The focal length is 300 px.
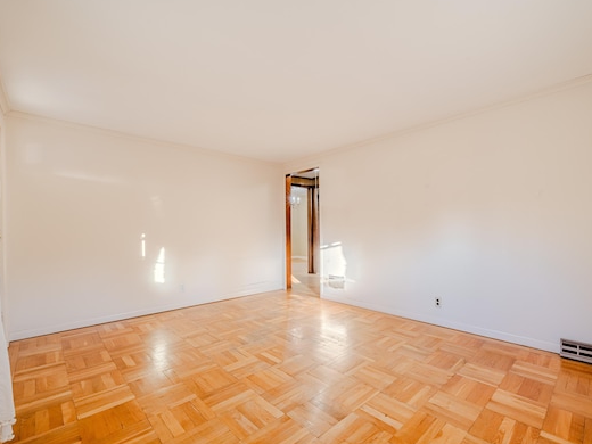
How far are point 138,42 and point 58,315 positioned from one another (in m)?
3.07

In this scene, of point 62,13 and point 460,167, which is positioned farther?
point 460,167

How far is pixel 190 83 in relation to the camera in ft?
8.41

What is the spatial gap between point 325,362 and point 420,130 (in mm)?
2781

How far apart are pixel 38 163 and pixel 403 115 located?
396 centimetres

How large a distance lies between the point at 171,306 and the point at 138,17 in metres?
3.47

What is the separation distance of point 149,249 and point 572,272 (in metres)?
4.62

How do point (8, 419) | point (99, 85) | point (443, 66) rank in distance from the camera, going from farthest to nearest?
point (99, 85), point (443, 66), point (8, 419)

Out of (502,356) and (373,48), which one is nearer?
(373,48)

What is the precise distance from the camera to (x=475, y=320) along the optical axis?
2957 mm

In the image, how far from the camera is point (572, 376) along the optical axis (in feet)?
6.79

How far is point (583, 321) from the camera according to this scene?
2.29 m

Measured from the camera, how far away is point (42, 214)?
11.3ft

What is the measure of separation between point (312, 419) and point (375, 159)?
3.17 meters

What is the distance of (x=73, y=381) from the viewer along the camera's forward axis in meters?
2.37

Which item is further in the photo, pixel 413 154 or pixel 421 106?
pixel 413 154

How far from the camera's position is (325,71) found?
7.52ft

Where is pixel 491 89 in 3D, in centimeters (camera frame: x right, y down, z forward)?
(175, -118, 251)

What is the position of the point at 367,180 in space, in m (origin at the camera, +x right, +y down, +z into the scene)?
(1.01, -0.58, 4.08)

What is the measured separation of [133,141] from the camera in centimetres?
399

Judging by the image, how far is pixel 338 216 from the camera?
4.50m

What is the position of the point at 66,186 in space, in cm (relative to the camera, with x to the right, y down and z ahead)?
(-255, -40, 356)

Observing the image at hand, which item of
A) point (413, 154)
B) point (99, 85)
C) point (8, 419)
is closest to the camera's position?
point (8, 419)
